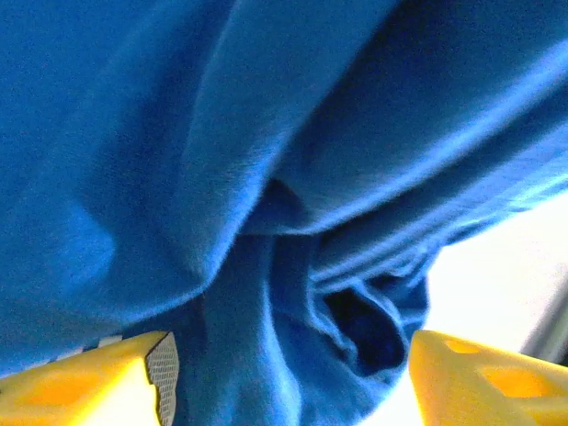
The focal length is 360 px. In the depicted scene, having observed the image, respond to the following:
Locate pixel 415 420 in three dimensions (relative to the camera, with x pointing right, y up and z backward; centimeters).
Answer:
(8.3, -13.0, -22.3)

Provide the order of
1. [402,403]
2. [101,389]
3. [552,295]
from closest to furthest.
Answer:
[101,389], [402,403], [552,295]

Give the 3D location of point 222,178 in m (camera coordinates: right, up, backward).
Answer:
(-0.011, 0.006, -0.063)

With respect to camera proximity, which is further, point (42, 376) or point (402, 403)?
point (402, 403)

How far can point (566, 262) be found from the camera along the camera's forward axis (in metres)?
0.324

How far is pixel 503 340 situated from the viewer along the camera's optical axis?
270mm

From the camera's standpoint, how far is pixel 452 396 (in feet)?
0.242

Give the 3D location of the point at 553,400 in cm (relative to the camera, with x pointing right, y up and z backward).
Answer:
(4.5, -3.1, -6.0)

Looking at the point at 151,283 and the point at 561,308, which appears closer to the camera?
the point at 151,283

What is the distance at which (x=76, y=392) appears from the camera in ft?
0.215

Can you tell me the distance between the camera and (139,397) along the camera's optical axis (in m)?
0.077

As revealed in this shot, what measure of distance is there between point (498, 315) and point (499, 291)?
1.8 cm

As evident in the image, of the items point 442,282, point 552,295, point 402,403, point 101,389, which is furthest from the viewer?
point 552,295

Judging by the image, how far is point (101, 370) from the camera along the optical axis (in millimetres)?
71

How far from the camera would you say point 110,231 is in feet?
0.232

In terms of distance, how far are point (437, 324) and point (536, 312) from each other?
0.115m

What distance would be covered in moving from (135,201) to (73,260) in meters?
0.016

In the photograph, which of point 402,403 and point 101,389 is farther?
point 402,403

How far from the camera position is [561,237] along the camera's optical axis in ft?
1.070

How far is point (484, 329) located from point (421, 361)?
212 millimetres

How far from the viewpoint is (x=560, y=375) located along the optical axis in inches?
2.62

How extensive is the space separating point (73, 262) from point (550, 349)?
1.173 feet
